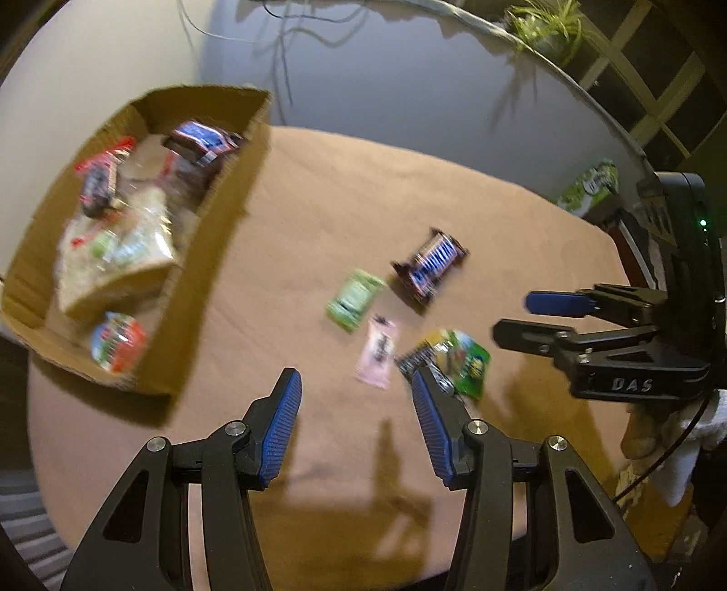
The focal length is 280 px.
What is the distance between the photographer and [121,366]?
0.403 feet

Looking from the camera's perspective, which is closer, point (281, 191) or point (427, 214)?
point (281, 191)

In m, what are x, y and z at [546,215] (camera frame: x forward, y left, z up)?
(0.332, -0.275, 0.124)

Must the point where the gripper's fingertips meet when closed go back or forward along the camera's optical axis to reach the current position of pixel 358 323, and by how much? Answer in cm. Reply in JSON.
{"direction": "forward", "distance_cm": 6.2}

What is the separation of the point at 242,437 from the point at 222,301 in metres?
0.126

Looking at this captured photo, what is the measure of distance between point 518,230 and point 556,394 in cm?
19.2

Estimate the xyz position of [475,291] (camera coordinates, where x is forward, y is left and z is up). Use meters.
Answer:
(0.232, -0.102, 0.008)

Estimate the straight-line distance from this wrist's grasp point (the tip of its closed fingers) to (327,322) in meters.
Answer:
0.063

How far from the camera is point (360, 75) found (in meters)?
0.491

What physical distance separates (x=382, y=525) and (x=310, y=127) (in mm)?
779

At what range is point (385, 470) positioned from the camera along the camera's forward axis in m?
0.155

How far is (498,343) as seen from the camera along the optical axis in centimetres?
15.1

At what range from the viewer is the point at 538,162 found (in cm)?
69.1

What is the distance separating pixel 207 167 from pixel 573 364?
232 millimetres

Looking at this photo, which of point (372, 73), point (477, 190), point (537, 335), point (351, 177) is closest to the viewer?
point (537, 335)

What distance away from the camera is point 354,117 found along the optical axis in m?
0.601

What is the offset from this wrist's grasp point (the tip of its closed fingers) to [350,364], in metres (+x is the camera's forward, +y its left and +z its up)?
(0.049, 0.006, -0.007)

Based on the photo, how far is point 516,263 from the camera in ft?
0.866

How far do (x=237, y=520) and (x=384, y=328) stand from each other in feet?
0.534

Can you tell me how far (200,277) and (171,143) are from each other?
111 millimetres

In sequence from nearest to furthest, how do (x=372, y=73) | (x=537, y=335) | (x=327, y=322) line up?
(x=537, y=335)
(x=327, y=322)
(x=372, y=73)

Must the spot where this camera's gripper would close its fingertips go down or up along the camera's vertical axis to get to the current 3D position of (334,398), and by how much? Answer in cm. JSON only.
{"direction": "down", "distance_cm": 2.7}

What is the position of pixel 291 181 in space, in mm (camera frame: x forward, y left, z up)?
(229, 60, 105)

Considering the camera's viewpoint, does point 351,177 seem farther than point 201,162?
Yes

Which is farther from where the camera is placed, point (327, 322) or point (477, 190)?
point (477, 190)

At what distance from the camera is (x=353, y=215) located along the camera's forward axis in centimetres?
22.9

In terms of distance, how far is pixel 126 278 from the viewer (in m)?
0.129
